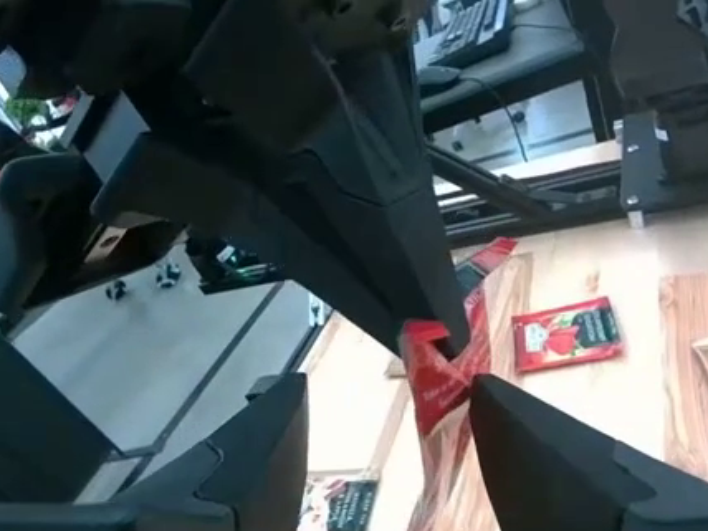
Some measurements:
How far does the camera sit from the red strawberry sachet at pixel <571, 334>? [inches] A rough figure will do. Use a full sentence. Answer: The z-distance from the camera to the red strawberry sachet at pixel <571, 334> is 16 in.
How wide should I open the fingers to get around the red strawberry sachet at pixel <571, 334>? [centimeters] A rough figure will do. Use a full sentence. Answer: The estimated width of the red strawberry sachet at pixel <571, 334> is 7 cm.
